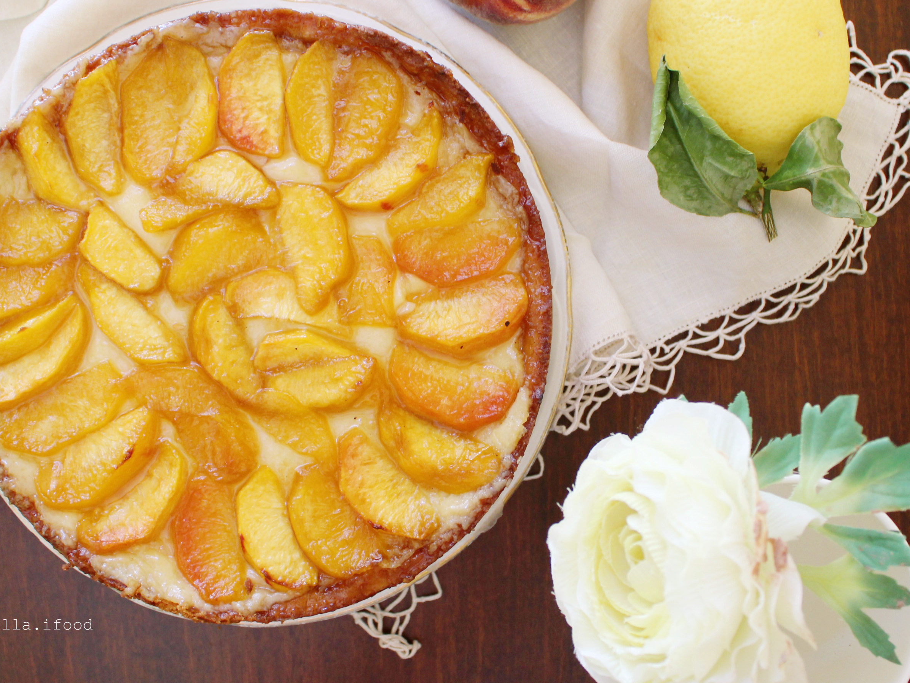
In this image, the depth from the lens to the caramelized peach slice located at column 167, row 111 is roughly 43.8 cm.
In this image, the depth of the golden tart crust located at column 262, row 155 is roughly 43.1 cm.
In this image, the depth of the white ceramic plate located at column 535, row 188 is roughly 44.0 cm.
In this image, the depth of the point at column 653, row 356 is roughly 46.3 cm.
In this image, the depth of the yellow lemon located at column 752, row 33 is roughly 39.7 cm.
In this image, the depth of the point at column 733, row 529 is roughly 29.1 cm.
